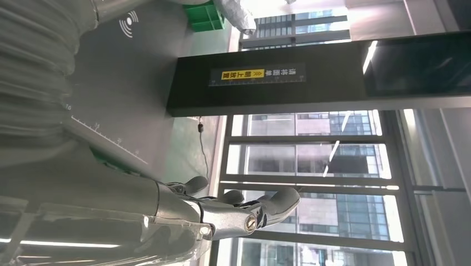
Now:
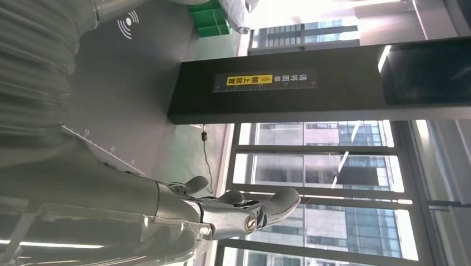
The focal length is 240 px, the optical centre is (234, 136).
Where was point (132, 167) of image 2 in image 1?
[136, 157]
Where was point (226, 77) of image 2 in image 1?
[221, 72]
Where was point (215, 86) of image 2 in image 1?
[211, 81]
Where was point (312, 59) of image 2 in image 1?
[301, 54]
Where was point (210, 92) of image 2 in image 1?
[206, 86]
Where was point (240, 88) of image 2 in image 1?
[234, 82]
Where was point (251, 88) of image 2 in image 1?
[245, 82]
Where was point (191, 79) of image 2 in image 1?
[188, 74]
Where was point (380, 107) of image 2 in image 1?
[363, 99]
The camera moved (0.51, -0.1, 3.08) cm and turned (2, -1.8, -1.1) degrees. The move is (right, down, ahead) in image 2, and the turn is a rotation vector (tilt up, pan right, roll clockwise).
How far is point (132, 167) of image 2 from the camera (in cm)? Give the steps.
In image 1: (136, 157)
Lens distortion: small
With the camera's turn undone = (136, 157) rotated by (-2, 1.8, 1.1) degrees = (144, 163)
Parallax in x = 144 - 132 = 12 px
Pixels from centre = 144 - 234 = -90 px
Depth = (focal length * move right - pixels from centre * move ahead) / parallax = (240 * 0.51 - (-90) * 3.08) / 12 = (122.4 - (-277.2)) / 12 = 399.6 / 12 = 33.3 cm
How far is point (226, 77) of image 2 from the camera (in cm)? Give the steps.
In image 1: (221, 72)
Lens distortion: small
With the camera's turn undone = (221, 72) rotated by (-2, 1.8, 1.1) degrees = (230, 81)
Parallax in x = 230 - 226 = 4 px, too small to triangulate
Depth by eye ~ 42.3 cm
